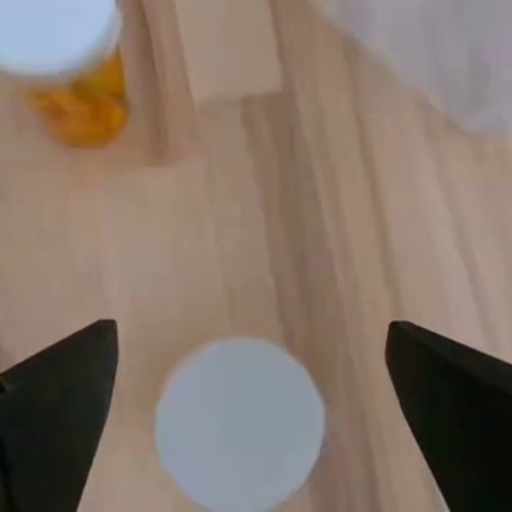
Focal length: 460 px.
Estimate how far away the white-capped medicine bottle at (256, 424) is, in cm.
12.2
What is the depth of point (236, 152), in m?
0.20
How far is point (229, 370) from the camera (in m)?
0.12
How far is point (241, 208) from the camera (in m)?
0.20
